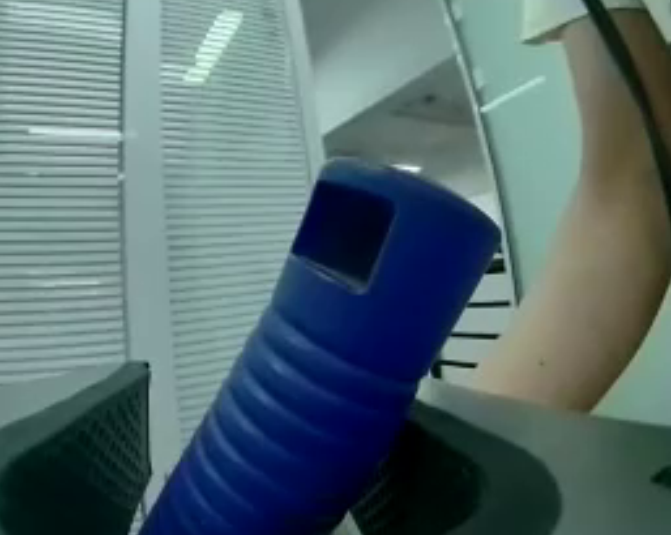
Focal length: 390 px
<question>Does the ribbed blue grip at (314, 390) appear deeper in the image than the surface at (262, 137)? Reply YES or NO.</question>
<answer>NO</answer>
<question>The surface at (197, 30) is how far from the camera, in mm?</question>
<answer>850</answer>
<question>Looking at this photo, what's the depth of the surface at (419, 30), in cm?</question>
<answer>230.0</answer>
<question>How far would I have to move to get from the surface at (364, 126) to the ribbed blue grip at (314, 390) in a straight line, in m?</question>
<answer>3.367</answer>
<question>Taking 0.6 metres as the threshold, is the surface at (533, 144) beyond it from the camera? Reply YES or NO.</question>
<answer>YES</answer>
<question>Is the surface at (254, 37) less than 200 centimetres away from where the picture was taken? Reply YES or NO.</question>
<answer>YES</answer>
